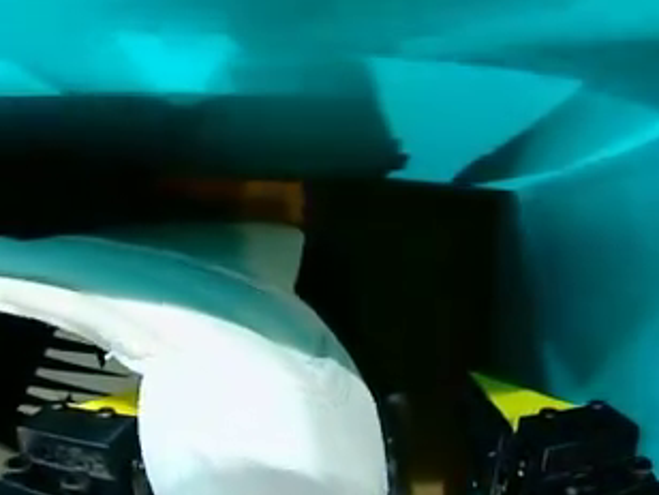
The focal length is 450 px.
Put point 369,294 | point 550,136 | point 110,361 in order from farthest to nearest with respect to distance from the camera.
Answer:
point 369,294 → point 110,361 → point 550,136

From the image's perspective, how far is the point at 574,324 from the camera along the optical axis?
4.15 inches

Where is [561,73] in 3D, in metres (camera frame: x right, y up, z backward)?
(0.036, 0.026, -0.060)

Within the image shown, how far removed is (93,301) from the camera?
6.2cm

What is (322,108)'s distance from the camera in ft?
0.273

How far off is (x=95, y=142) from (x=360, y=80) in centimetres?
7.8

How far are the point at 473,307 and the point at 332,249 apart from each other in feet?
0.184

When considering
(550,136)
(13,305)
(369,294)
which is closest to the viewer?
(13,305)

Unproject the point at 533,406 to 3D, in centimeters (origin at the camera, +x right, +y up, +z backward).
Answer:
(4.2, -3.4, -8.3)

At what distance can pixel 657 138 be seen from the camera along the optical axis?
0.235 feet

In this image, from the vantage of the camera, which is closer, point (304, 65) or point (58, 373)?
point (304, 65)

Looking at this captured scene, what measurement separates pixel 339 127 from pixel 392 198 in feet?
0.214

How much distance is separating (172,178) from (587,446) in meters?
0.143

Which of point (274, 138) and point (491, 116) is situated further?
point (274, 138)

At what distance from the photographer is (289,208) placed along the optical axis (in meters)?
0.154

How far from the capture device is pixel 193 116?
3.52 inches

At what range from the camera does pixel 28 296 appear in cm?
6.2

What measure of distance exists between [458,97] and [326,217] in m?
0.086

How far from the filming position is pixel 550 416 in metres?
0.075

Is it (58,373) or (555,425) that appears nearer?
(555,425)

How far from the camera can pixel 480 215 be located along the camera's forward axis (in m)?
0.159

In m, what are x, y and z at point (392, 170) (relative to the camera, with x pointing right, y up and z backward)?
(0.018, 0.022, -0.130)

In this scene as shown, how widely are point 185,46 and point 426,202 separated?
113mm
